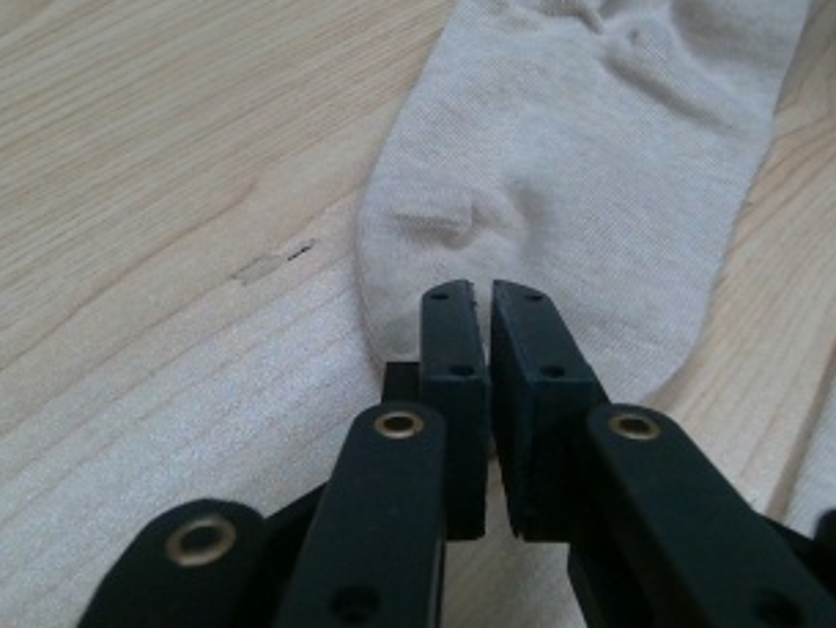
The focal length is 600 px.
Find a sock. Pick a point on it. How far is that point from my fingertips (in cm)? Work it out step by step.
Where the fingertips would meet: pixel (473, 338), depth ~ 11.4 cm
Sock: pixel (576, 146), depth ~ 13.6 cm
Ahead = object depth - fingertip depth = 13.6 - 11.4 = 2.2 cm
Right of the fingertips ~ 2.6 cm
Down from the fingertips ~ -4.2 cm
Total distance = sqrt(ahead**2 + right**2 + down**2) = sqrt(2.2**2 + 2.6**2 + (-4.2)**2) = 5.4 cm
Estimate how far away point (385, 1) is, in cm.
16.8
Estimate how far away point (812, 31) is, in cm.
17.1
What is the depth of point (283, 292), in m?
0.121
